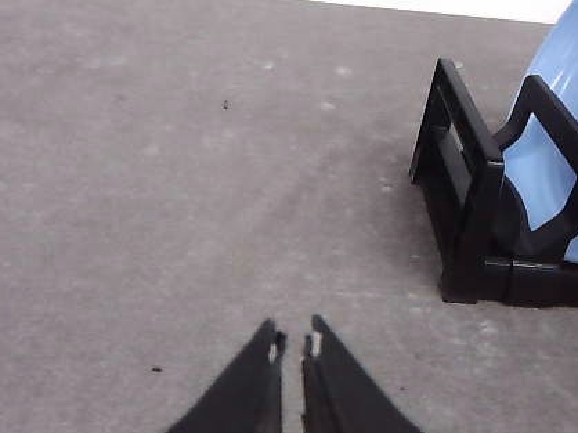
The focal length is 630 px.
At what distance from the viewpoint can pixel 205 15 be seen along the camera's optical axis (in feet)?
2.041

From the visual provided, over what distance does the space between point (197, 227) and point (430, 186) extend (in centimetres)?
14.0

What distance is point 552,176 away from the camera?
349 millimetres

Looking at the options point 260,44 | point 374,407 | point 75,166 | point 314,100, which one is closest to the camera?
point 374,407

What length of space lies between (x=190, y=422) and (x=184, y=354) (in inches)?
7.18

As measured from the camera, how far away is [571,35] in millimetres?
389

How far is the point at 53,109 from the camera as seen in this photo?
43.2 centimetres

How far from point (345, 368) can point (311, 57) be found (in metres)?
0.483

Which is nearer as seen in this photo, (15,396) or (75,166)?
(15,396)

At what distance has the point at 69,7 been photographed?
606 mm

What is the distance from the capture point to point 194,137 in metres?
0.418

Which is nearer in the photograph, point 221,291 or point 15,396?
point 15,396

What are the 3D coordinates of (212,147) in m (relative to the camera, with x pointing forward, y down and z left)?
(0.409, -0.045, 0.050)

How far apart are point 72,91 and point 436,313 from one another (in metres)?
0.307

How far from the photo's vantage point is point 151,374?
255 millimetres

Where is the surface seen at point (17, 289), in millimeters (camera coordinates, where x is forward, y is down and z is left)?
(287, 33, 122)

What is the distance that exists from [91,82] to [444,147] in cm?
27.2

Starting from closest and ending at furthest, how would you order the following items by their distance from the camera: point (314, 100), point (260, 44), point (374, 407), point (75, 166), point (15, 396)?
point (374, 407), point (15, 396), point (75, 166), point (314, 100), point (260, 44)

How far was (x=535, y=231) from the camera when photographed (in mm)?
311

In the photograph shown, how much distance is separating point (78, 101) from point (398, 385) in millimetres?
307

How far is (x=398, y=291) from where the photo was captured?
311mm

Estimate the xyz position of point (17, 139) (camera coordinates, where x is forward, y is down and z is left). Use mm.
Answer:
(395, -49, 170)

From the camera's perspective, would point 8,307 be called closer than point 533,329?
Yes
